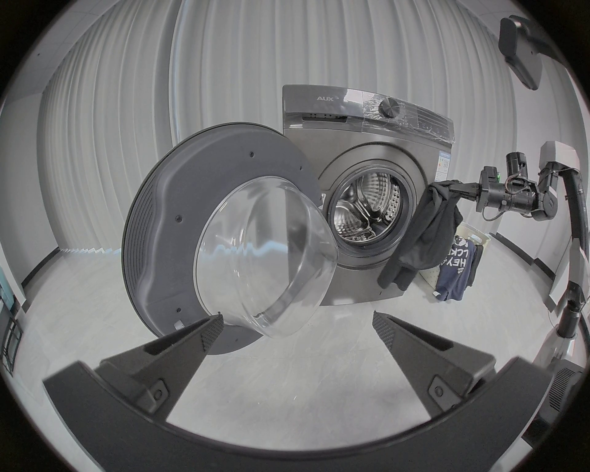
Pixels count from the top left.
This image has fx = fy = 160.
Between point 304,128 and the open door @ 227,246, what's the distance, in millimetres? Tell me briefly. Taking depth into account, point 304,128 and the open door @ 227,246 are 367 millimeters apart.
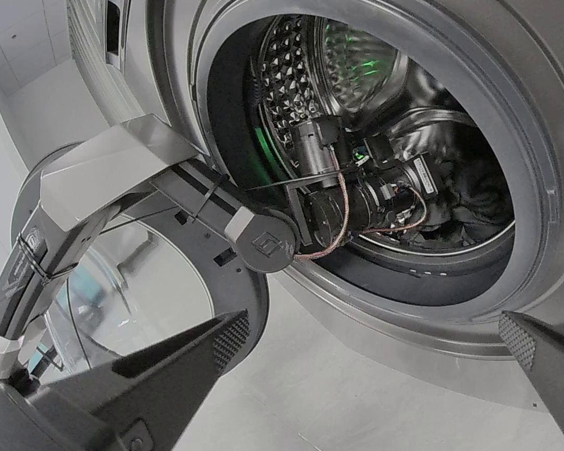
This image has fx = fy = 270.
Between point 269,398 and point 256,145, what's the distance, in millimetres? Tell me briefly. Taking depth into account, point 269,398 and point 256,145 are 659 millimeters apart.
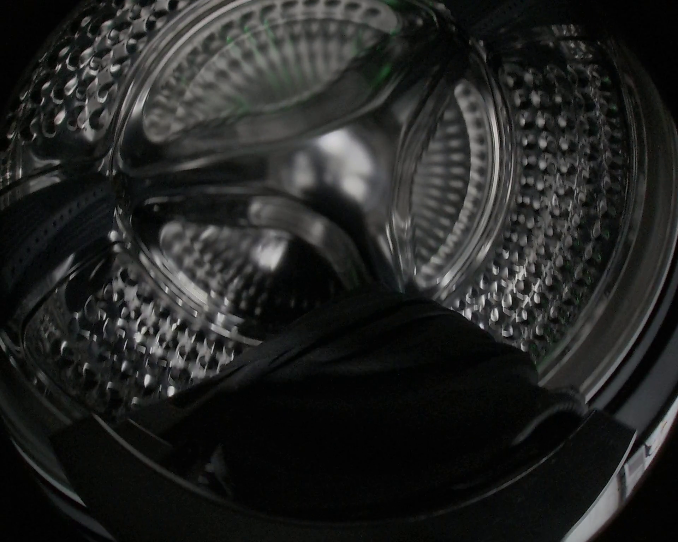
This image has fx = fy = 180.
Between point 208,138 and point 504,268, what's the distance, in millimetres? Tell me briefly. Taking depth into account, point 208,138 and point 504,268 are 382 millimeters apart.
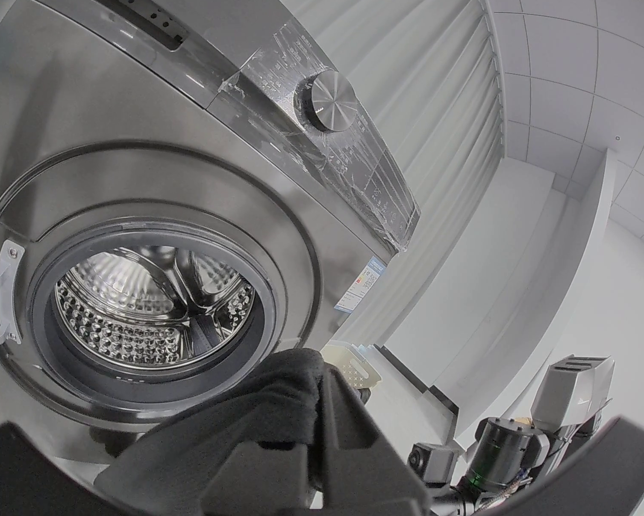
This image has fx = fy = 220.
Between point 195,219 and point 416,307, what's the distance, in millimetres? Tell me briefly. Taking depth into account, point 195,219 and point 416,307 are 2503 millimeters apart.
